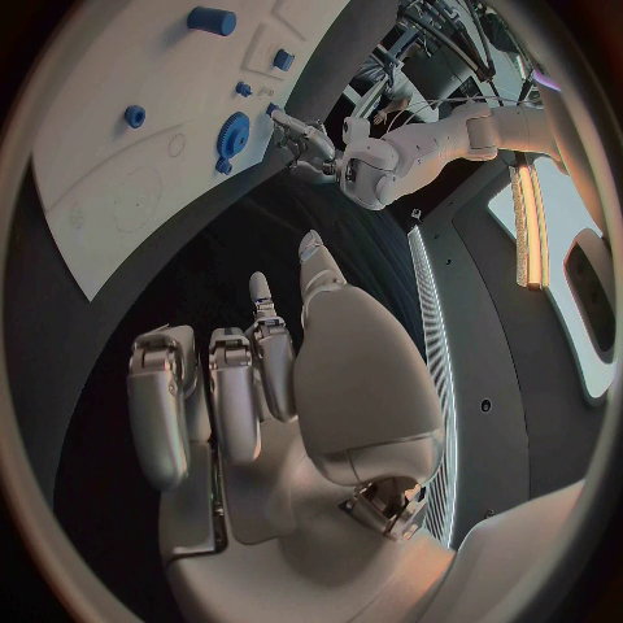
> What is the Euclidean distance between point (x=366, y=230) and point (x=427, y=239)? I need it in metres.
Approximately 1.47 meters.
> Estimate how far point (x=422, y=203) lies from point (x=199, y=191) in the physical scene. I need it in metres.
Roughly 3.19 meters.
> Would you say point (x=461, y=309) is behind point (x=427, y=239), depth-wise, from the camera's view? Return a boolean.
False
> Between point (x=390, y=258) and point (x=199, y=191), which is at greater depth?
Point (x=390, y=258) is farther.
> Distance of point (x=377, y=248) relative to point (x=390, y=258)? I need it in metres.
It's about 0.25 meters.
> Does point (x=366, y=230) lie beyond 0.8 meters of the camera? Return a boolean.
True
